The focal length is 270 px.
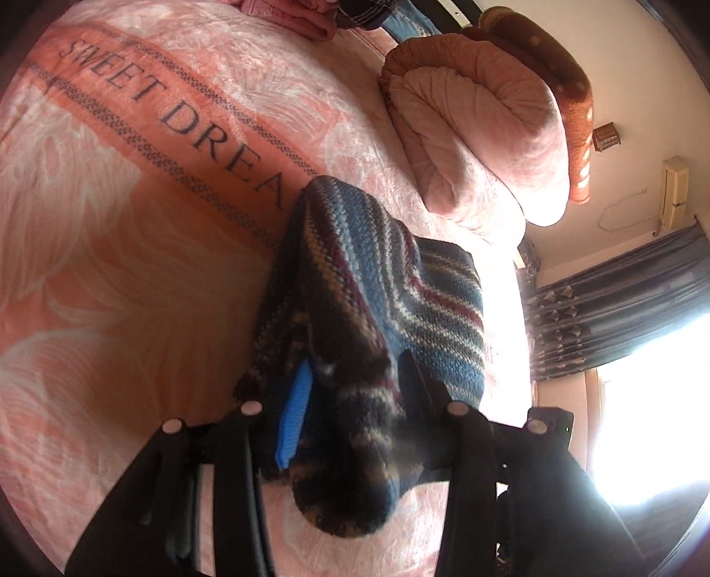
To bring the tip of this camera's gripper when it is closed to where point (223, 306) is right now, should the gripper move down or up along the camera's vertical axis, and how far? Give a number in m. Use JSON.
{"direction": "up", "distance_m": 0.025}

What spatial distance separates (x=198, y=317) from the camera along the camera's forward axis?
163mm

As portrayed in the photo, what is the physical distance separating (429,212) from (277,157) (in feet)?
1.122

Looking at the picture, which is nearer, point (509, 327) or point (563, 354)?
point (509, 327)

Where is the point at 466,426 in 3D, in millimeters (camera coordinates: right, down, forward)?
(31, 38, 66)

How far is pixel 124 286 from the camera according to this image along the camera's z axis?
128 millimetres

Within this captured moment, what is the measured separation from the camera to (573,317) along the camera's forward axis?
202.1 cm

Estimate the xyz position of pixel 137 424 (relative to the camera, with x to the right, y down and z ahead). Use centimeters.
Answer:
(-12.9, 7.8, 10.9)

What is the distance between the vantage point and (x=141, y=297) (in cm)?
13.5

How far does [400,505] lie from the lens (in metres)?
0.235

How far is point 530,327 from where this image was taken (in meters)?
2.327

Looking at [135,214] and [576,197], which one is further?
[576,197]

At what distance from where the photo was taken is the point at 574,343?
191.3 centimetres

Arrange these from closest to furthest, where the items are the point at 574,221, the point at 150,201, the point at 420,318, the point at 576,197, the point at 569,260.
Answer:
the point at 150,201
the point at 420,318
the point at 576,197
the point at 574,221
the point at 569,260

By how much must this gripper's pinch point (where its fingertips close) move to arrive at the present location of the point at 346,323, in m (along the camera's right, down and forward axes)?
(-0.004, -0.020, -0.002)

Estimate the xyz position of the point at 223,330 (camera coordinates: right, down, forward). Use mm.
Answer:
(-92, 26, 174)

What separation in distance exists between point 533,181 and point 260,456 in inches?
23.44

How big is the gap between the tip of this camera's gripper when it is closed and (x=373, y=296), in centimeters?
5.9

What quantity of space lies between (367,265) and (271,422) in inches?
5.05

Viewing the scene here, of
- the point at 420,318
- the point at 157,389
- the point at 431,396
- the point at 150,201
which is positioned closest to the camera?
the point at 431,396

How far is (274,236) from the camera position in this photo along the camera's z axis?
0.229m

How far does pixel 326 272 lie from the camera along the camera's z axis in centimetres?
14.4

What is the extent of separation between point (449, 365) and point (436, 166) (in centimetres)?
40.3

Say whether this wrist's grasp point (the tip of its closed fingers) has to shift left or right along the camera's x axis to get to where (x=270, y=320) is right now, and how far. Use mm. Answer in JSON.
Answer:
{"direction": "left", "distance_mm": 56}

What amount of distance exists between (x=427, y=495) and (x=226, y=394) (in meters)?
0.283

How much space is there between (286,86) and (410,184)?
27.9 cm
